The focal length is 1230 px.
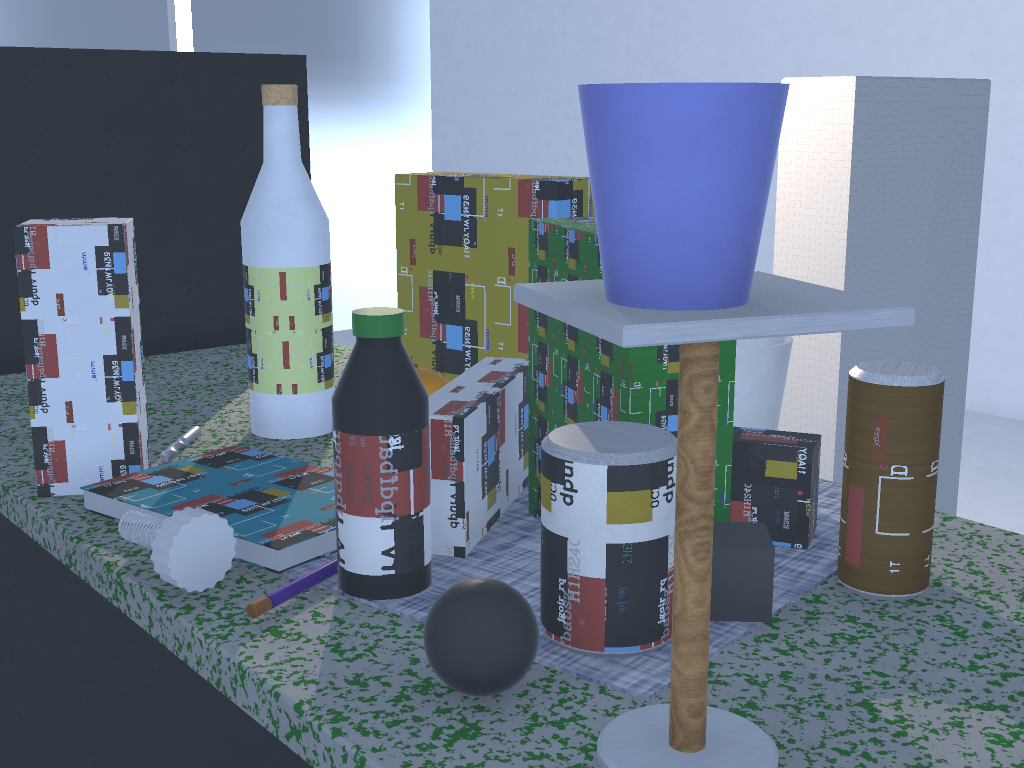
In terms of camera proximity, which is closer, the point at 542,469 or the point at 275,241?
the point at 542,469

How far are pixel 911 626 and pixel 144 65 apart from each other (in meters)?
1.06

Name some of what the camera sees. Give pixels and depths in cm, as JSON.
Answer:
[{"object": "pen", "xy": [292, 589], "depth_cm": 71.0}, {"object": "box", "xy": [82, 350], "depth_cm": 89.2}]

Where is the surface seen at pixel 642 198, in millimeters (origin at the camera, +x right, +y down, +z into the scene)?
(47, -67, 445)

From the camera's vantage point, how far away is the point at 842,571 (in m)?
0.73

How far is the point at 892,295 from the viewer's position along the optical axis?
239.8cm

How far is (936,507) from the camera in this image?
8.635 feet

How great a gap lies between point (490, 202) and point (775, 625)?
46.8 cm

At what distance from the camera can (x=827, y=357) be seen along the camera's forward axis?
2.35m

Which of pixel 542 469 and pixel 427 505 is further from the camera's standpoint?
pixel 427 505

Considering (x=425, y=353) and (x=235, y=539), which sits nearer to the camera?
(x=235, y=539)

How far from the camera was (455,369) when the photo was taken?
1.07 metres

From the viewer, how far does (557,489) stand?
2.055ft

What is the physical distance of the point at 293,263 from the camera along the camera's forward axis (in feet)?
3.40

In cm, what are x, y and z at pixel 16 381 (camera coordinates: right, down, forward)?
(-52.5, -0.3, 129.9)

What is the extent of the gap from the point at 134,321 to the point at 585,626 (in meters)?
0.46

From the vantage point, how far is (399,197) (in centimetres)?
107.9

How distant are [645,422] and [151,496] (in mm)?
364
